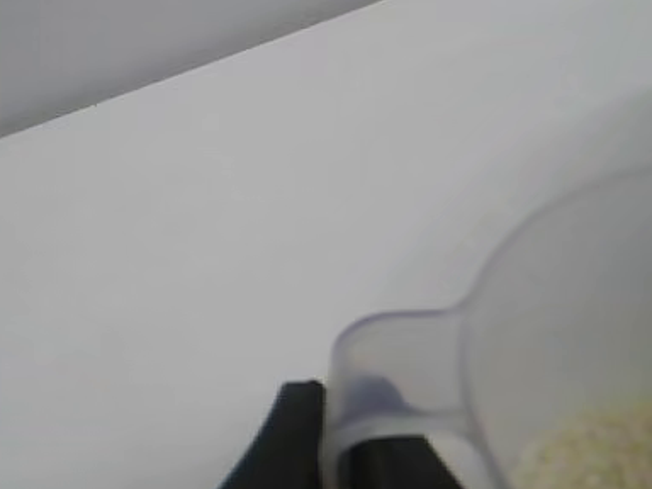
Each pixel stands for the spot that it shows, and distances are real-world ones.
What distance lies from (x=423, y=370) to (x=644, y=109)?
0.119 meters

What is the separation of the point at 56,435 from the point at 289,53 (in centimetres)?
17.8

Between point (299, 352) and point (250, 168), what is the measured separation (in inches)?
3.25

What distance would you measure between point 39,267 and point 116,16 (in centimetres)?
11.5

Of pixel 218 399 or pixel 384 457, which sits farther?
pixel 218 399

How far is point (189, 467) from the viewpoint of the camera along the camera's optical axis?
0.626 ft

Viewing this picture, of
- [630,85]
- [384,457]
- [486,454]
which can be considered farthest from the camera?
[630,85]

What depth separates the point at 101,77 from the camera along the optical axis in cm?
33.7

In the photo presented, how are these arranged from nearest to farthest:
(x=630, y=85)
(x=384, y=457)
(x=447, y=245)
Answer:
(x=384, y=457) → (x=447, y=245) → (x=630, y=85)

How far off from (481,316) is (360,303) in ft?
0.099

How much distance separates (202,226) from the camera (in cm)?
25.6

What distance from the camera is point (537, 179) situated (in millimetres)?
246

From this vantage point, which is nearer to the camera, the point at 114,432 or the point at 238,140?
the point at 114,432

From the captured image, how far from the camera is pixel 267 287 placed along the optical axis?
9.10 inches

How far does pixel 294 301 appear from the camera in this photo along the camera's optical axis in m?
0.225

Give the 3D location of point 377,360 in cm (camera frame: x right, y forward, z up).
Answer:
(1.2, 20.4, -2.7)

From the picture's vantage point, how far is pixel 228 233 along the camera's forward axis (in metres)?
0.252

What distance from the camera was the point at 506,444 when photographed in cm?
18.6

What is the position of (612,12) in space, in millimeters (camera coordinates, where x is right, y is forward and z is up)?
(102, 312, 83)

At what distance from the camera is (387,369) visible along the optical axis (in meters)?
0.202

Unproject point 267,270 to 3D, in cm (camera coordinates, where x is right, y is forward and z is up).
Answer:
(-1.6, 23.6, -0.7)

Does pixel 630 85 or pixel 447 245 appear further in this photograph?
pixel 630 85

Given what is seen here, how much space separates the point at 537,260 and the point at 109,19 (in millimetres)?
188
